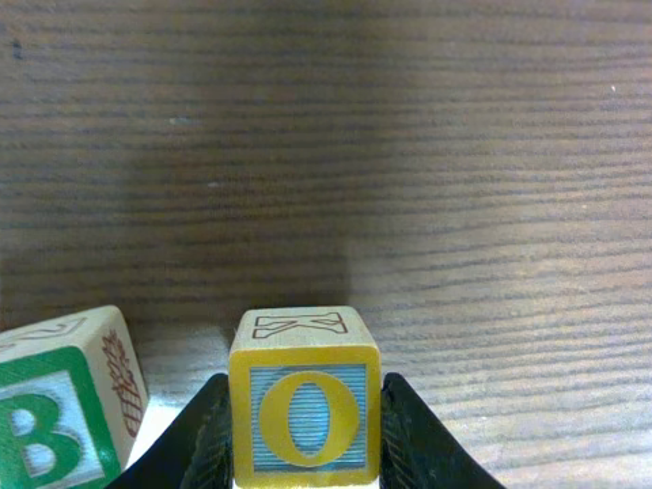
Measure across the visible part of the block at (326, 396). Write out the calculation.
Physical size ≈ 2.7 cm
Edge pixels: (231, 398), (379, 395)
Apparent size = sqrt((379 - 231)^2 + (398 - 395)^2) = 148 px
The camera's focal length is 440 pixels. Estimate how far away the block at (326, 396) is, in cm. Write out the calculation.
Depth = focal length * physical size / apparent size = 440 * 2.7 / 148 = 8.0 cm
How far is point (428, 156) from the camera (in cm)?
11.8
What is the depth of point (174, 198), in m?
0.109
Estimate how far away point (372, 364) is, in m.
0.082
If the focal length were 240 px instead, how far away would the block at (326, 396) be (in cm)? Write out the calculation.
Depth = focal length * physical size / apparent size = 240 * 2.7 / 148 = 4.4 cm
